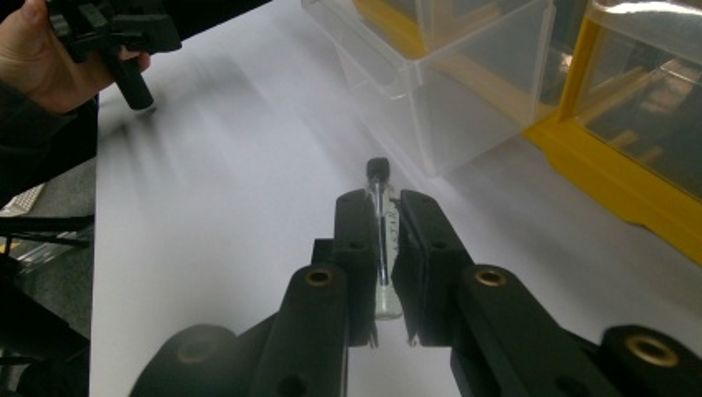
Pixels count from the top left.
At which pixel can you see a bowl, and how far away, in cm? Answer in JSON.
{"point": null, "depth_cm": null}

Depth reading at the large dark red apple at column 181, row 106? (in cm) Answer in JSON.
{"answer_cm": null}

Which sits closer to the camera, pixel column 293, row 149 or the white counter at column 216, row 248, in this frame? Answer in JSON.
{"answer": "white counter at column 216, row 248"}

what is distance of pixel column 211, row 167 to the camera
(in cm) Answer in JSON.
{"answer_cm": 29.7}

